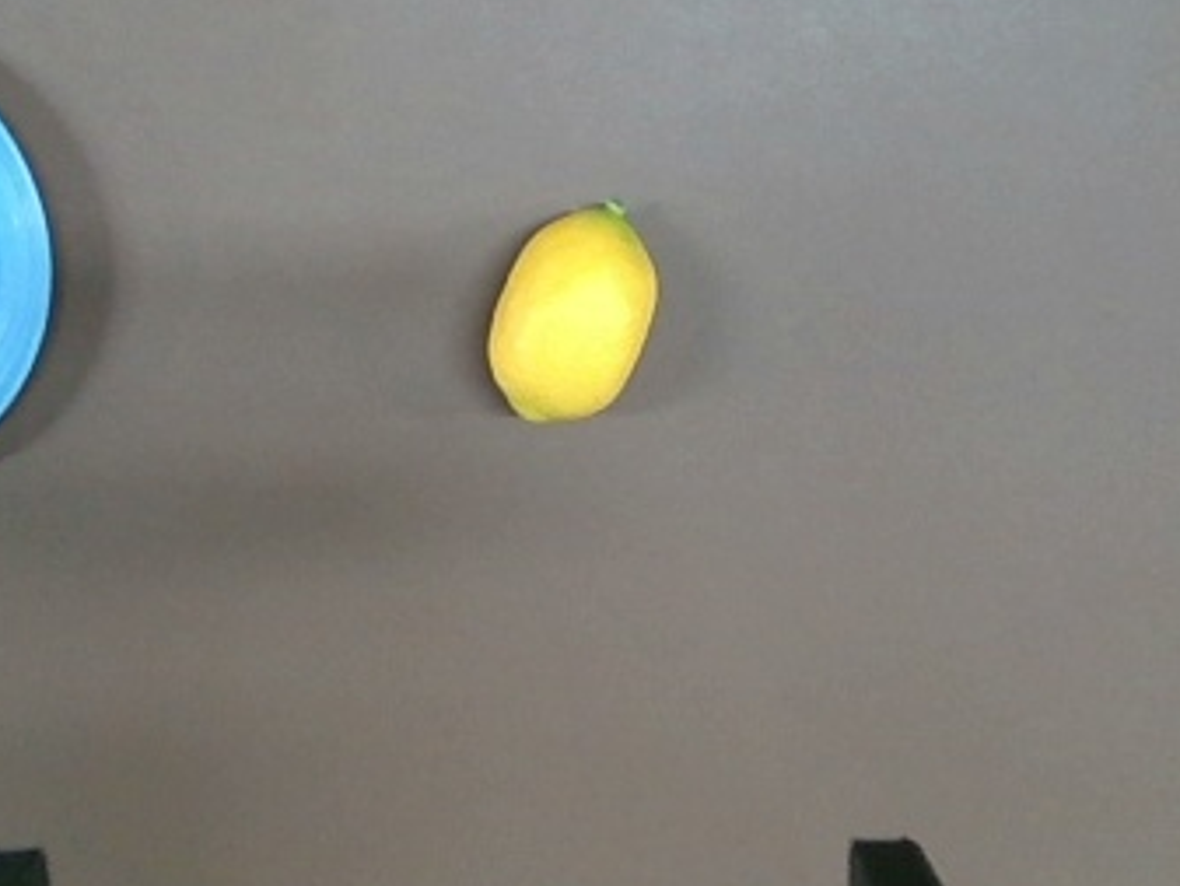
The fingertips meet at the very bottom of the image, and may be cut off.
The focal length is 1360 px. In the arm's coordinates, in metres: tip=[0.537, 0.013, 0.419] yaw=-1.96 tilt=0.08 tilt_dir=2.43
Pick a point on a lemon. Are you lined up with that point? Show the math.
Lemon: pixel (572, 327)
Going straight down, the gripper lands at: (530, 343)
Gap right in the image ≈ 0.017 m
Gap up in the image ≈ 0.007 m
Image right, in the arm's axes = (cos(yaw), sin(yaw)) = (cos(-1.96), sin(-1.96)) = (-0.379, -0.925)
Image up, in the arm's axes = (-sin(yaw), cos(yaw)) = (0.925, -0.379)
Move = gap right × image right + gap up × image up = 0.017 × (-0.379, -0.925) + 0.007 × (0.925, -0.379) = (0.000, -0.018) m
Target = tip + move = (0.537, 0.013) + (0.000, -0.018) = (0.537, -0.005) m
Distance to move = √(0.000² + (-0.018)²) = 0.018 m
Lined up (within 0.02 m)? 0.018 < 0.02, so yes
